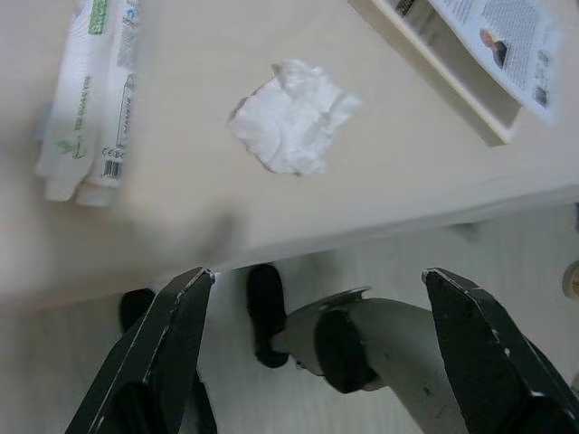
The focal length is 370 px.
What's the distance from my viewpoint to the tissue at (x=291, y=117)? Round it. Don't use digits.
twenty-seven centimetres
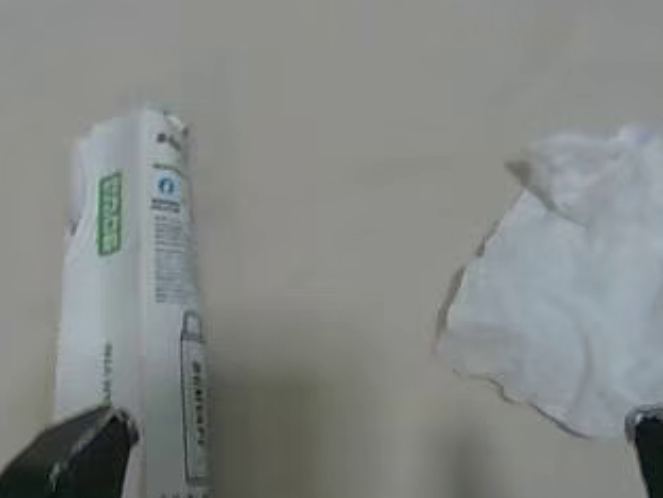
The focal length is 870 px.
What's the distance from my viewpoint to the surface at (x=162, y=284)? Round it. Don't use digits.
twenty-five centimetres
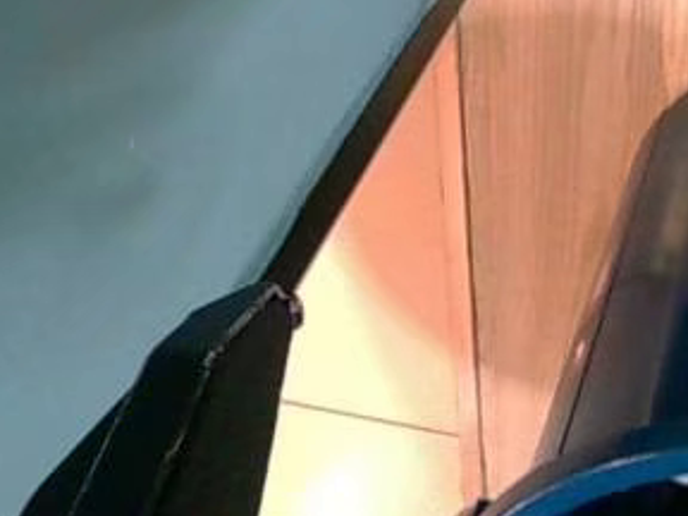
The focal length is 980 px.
What's the distance from my viewpoint to the surface at (x=271, y=139)? Round it. Don't use digits.
thirty-four centimetres
